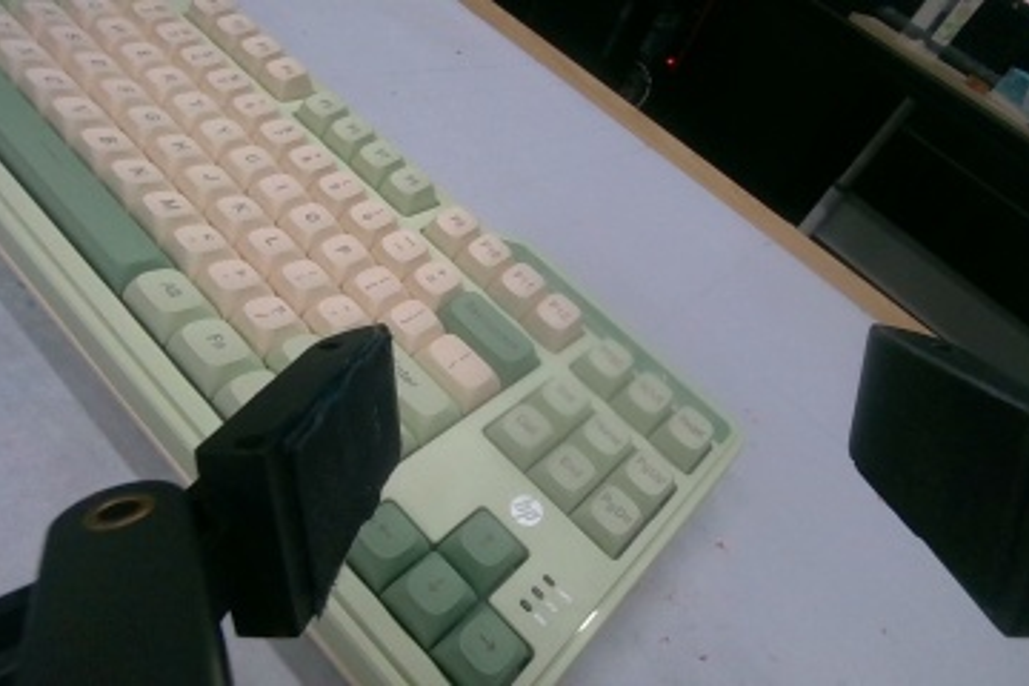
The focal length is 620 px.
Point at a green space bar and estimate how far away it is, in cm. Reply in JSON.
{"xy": [41, 161], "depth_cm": 19.9}
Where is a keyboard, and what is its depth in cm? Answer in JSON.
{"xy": [212, 218], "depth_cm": 21.4}
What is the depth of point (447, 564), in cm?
16.2
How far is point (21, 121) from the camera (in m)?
0.208
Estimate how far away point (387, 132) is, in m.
0.346
